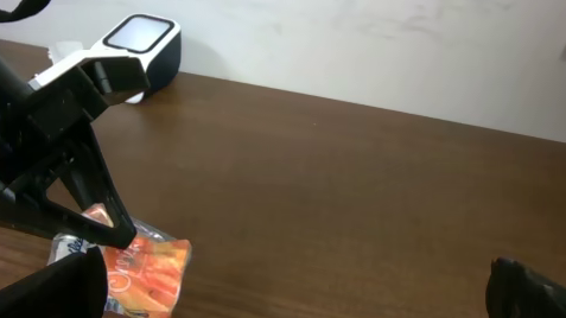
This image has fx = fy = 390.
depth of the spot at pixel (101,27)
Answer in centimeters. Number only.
61

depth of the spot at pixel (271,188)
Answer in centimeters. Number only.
41

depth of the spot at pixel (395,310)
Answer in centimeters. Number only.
30

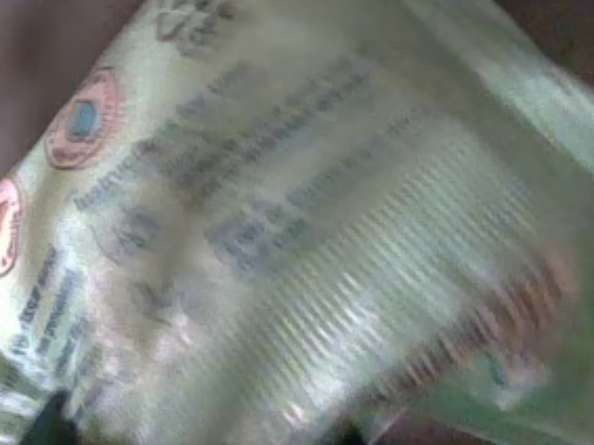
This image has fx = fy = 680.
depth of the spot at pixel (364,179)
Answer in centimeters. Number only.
7

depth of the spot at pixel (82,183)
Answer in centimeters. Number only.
8

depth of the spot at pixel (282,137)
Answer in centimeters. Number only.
8

